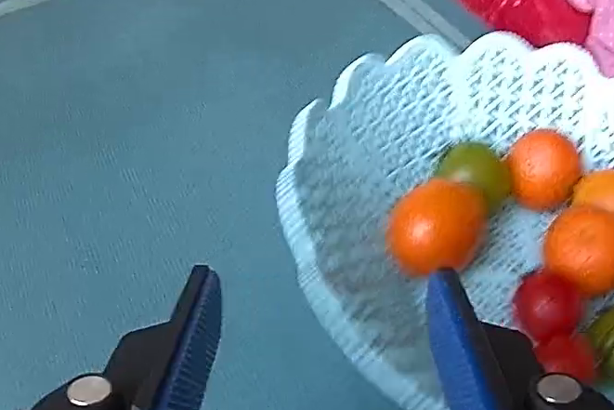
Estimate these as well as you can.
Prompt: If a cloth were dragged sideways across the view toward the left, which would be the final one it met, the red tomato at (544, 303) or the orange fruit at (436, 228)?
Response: the orange fruit

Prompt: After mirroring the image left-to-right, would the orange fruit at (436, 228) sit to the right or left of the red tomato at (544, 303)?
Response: right

